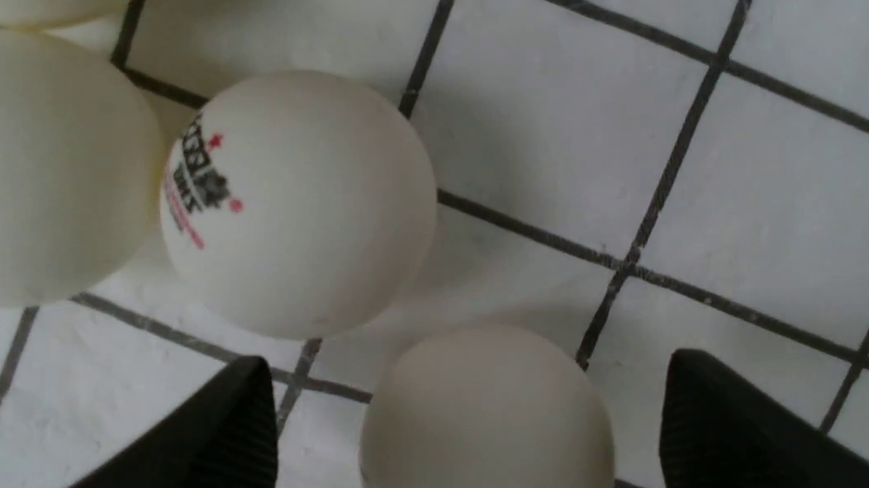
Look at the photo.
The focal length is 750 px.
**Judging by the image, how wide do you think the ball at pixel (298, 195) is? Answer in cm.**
3.7 cm

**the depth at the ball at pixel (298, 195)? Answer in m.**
0.095 m

